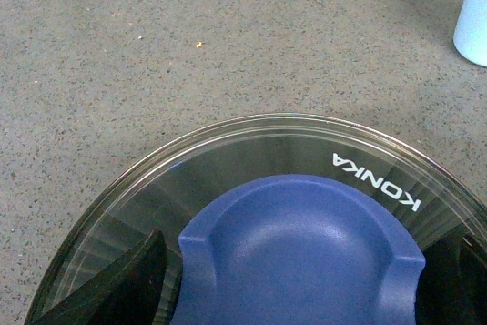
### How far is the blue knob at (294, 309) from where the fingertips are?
I'd put it at 2.3 cm.

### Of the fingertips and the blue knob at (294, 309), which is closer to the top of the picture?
The fingertips are closer to the top edge than the blue knob at (294, 309).

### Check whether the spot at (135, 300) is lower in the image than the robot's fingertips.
Yes.

